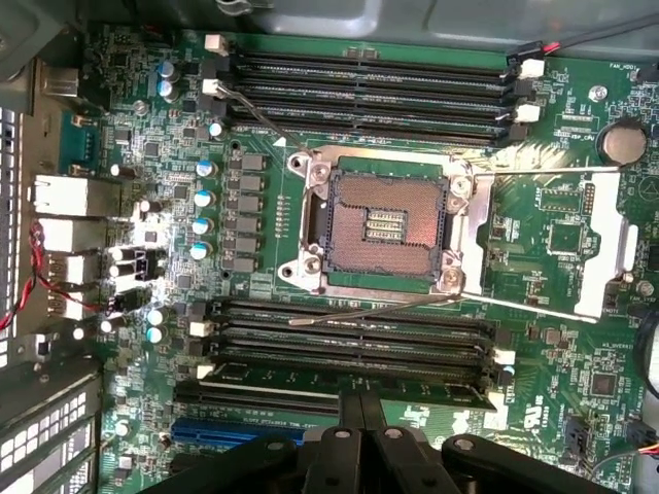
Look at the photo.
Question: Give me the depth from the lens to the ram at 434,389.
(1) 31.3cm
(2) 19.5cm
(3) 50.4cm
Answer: 2

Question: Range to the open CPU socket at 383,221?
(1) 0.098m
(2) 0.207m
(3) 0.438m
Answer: 2

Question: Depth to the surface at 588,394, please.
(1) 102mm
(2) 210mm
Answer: 2

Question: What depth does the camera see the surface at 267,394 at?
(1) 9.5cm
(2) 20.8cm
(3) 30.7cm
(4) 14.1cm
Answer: 2

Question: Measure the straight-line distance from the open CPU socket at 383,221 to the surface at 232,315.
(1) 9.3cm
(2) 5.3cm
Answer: 1

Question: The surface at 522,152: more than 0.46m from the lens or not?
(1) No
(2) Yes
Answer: 1

